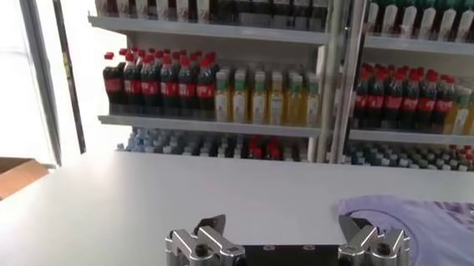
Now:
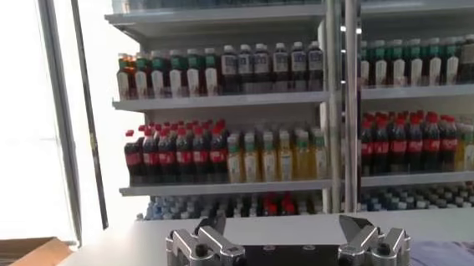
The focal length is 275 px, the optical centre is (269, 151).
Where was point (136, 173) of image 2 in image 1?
[116, 101]
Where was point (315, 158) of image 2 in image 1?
[306, 105]
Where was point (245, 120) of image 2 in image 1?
[237, 55]
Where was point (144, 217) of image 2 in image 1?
[124, 148]
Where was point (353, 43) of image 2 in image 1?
out of view
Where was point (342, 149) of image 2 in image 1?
[335, 99]
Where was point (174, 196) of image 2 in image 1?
[157, 130]
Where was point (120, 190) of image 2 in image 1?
[99, 117]
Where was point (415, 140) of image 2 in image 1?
[411, 98]
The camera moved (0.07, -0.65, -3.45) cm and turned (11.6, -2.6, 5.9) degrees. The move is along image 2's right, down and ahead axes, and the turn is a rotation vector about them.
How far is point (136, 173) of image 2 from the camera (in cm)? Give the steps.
In image 1: (116, 101)
Lens distortion: small
With the camera's turn undone = (116, 101) rotated by (-11.6, 2.6, -5.9) degrees = (132, 172)
Disparity in x = 132 − 136 = -4 px, too small to triangulate
Depth ≈ 116.0 cm
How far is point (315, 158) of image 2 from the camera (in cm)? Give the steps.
In image 1: (306, 105)
Lens distortion: small
With the camera's turn undone = (306, 105) rotated by (-11.6, 2.6, -5.9) degrees = (316, 157)
Disparity in x = 316 − 315 = 1 px, too small to triangulate
Depth ≈ 115.0 cm
